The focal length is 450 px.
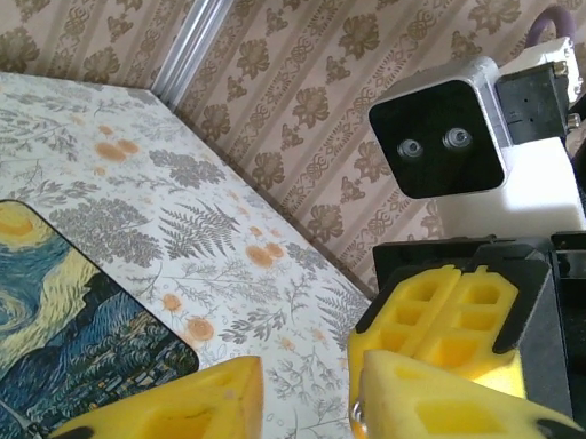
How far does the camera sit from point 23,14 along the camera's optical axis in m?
0.573

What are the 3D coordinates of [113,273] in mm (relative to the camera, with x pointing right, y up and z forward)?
(-171, -52, 431)

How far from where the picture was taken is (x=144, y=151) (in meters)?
0.640

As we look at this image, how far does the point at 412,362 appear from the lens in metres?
0.083

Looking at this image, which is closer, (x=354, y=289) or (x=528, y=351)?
(x=528, y=351)

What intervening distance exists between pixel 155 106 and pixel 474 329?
755mm

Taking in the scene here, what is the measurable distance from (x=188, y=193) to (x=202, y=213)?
39mm

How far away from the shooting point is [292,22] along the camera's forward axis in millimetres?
731

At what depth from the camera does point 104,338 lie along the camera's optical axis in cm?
26.8

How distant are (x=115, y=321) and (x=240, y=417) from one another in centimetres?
23.6

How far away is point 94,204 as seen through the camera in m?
0.492

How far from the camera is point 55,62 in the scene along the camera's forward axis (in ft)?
2.152

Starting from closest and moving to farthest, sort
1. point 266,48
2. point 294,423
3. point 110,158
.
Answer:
point 294,423, point 110,158, point 266,48

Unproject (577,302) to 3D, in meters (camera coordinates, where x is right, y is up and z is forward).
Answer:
(0.096, -0.028, 0.147)

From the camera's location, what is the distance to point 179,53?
811 mm

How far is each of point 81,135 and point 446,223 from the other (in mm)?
531

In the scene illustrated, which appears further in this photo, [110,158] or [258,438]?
[110,158]

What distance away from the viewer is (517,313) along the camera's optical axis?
0.114 meters

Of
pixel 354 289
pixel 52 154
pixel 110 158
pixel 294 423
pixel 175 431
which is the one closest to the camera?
pixel 175 431

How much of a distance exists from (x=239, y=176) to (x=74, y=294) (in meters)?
0.566

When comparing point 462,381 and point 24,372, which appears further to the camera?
point 24,372

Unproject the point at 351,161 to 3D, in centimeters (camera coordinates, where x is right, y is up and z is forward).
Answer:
(9.6, 9.4, 72.2)

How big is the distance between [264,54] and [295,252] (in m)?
0.351
